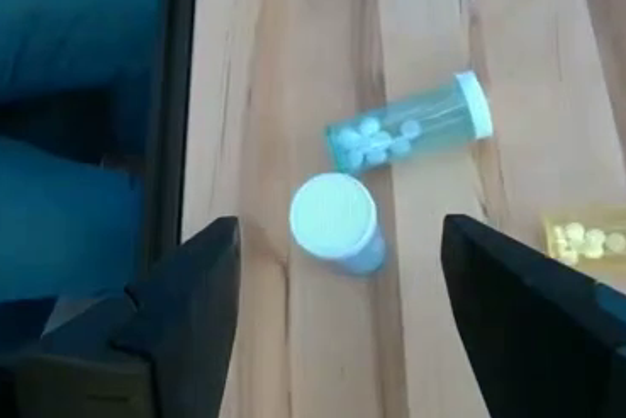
For a grab at the centre of this view, which way would the grab be too far relative to the green bottle near (409, 126), right or left?
[a] right
[b] left
b
If this photo were cut into a left photo and a right photo, which one, right or left, would the green bottle near (409, 126) mostly be missing from?
[a] left
[b] right
a
